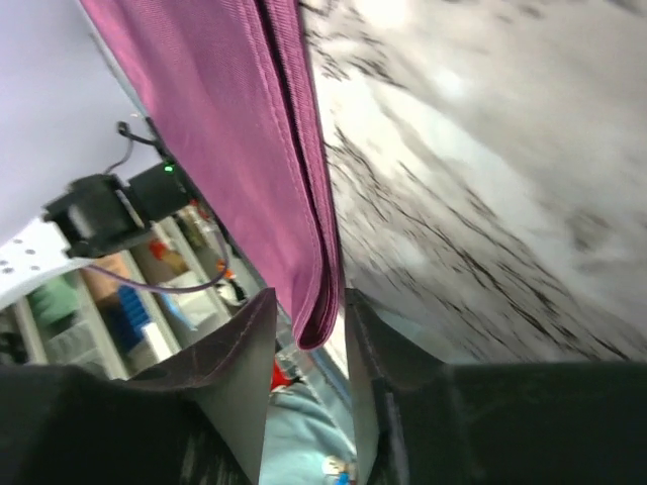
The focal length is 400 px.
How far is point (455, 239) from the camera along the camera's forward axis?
0.07m

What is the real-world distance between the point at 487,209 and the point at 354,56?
0.03m

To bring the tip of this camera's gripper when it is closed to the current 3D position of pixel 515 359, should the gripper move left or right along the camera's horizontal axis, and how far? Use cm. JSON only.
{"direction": "right", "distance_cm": 4.3}

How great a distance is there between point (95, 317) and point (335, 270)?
250.7 cm

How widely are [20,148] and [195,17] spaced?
68.9 centimetres

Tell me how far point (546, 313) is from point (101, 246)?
0.48 m

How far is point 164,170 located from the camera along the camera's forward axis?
18.81 inches

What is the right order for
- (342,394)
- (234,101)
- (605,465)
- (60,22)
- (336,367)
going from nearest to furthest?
(605,465)
(234,101)
(336,367)
(342,394)
(60,22)

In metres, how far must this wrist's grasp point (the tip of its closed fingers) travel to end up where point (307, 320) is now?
0.01

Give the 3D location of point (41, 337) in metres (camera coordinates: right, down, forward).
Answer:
(-1.623, 0.533, 2.239)

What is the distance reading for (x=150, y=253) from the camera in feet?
8.51

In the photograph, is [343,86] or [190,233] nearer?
[343,86]

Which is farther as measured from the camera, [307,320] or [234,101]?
[307,320]

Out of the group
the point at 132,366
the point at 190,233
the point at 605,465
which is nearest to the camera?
the point at 605,465

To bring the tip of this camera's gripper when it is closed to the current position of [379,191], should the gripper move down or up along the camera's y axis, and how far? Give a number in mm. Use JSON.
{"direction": "up", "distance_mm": 31}

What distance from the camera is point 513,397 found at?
0.03m

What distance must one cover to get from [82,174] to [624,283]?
846 mm

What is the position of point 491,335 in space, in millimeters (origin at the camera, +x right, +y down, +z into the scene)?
(34, 19, 80)

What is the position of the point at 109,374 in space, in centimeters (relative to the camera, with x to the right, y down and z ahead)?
(-117.2, 70.2, 212.7)

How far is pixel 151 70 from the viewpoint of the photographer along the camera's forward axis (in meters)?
0.22

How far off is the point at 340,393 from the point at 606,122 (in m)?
0.39

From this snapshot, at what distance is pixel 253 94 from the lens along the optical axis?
11.4 cm

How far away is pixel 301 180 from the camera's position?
0.384ft

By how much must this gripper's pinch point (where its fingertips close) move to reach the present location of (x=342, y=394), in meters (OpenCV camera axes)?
(0.022, 0.127, 0.237)

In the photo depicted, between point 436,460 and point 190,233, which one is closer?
point 436,460

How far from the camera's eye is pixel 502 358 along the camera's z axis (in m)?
0.08

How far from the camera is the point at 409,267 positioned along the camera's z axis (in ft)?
0.31
